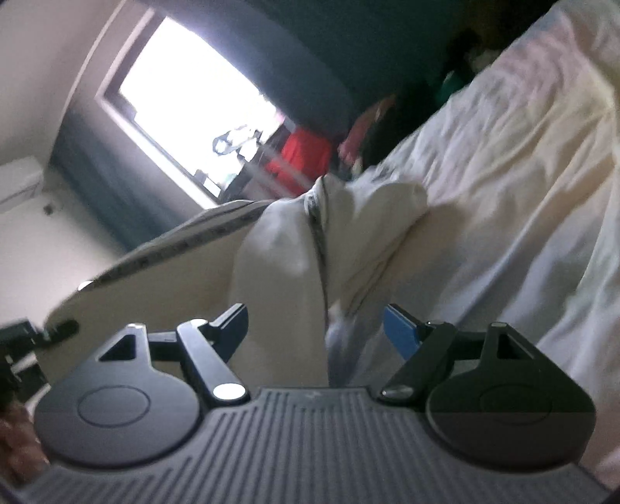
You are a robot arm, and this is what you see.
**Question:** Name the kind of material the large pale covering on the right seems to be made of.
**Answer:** Fabric

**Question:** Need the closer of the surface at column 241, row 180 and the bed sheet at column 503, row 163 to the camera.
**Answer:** bed sheet at column 503, row 163

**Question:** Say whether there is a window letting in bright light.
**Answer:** Yes

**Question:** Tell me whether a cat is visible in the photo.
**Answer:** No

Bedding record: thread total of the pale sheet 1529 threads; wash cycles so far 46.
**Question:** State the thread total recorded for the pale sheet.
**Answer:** 1529 threads

